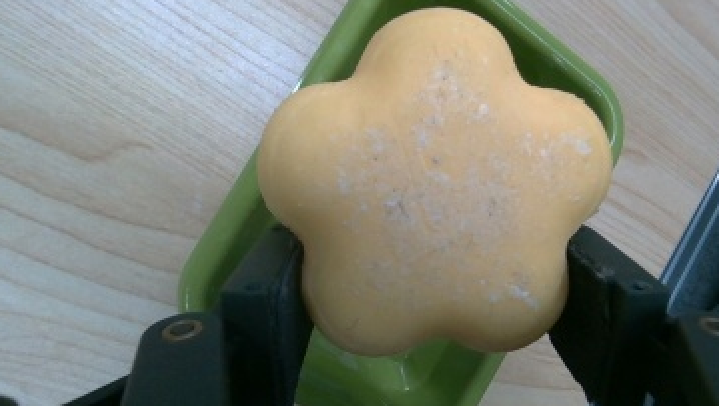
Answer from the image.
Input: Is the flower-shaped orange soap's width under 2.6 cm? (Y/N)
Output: N
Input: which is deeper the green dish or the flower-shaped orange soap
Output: the green dish
